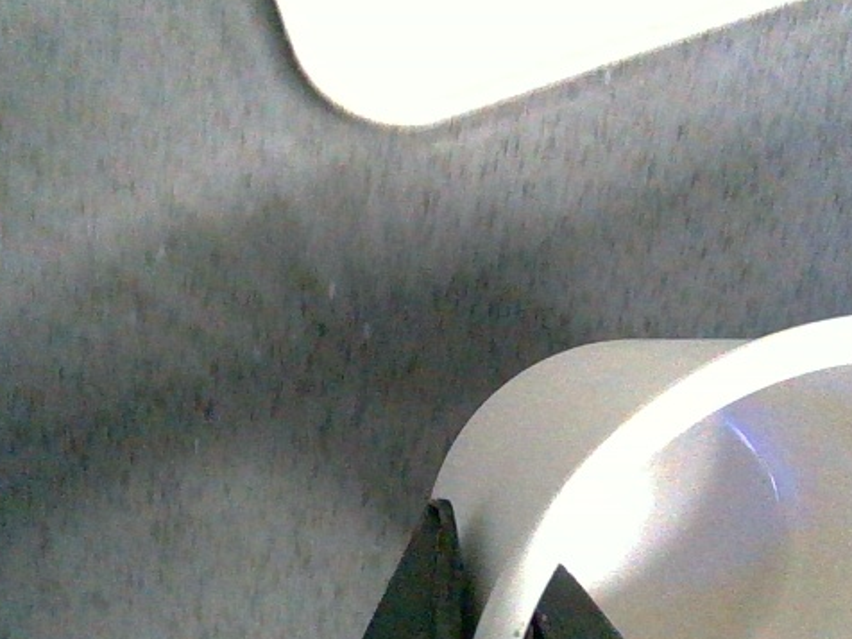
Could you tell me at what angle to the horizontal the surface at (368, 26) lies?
1°
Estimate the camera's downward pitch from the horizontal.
75°
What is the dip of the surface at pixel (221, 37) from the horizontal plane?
0°
